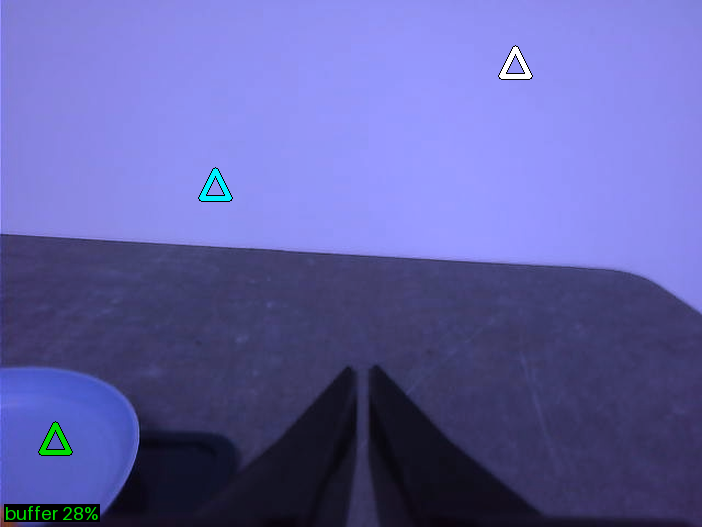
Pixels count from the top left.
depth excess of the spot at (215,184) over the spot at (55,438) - 0.389 m
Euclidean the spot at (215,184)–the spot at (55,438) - 0.454 m
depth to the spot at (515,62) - 0.666 m
